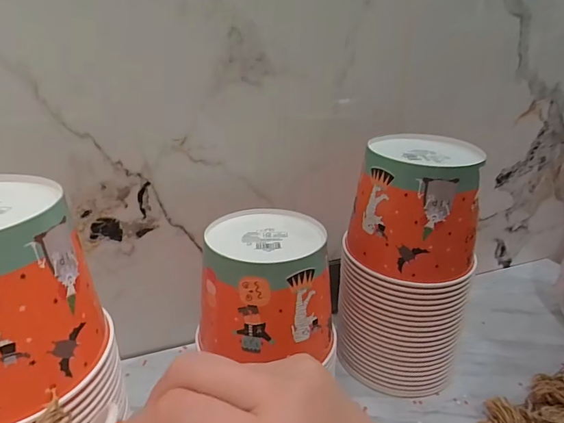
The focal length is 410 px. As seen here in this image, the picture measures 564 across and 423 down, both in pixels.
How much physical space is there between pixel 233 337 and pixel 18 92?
340 millimetres

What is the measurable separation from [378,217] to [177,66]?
287mm

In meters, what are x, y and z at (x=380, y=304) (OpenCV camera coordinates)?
(0.117, 0.110, 0.482)

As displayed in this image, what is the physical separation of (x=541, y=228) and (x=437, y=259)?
0.552 meters

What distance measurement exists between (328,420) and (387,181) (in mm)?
309

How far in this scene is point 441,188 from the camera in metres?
0.419

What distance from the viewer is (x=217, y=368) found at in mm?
173

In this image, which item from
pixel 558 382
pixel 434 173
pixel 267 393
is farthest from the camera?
pixel 558 382

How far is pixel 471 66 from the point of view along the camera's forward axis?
70.5cm

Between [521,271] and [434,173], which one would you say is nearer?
[434,173]

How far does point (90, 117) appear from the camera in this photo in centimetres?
45.2

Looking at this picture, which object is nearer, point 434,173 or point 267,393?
point 267,393

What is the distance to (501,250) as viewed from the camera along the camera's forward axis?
789 millimetres

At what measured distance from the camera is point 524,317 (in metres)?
0.684

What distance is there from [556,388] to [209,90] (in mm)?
544

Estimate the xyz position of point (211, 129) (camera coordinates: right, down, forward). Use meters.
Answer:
(-0.088, -0.103, 0.508)

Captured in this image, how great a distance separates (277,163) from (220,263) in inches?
8.18

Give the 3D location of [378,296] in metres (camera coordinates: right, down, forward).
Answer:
(0.114, 0.100, 0.479)

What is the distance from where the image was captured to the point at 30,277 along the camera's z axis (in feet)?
0.875

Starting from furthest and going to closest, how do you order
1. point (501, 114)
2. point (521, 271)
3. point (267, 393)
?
point (521, 271) > point (501, 114) > point (267, 393)

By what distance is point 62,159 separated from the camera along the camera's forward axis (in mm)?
461

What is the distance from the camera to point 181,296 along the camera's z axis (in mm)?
561

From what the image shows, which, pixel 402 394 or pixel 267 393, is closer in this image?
pixel 267 393
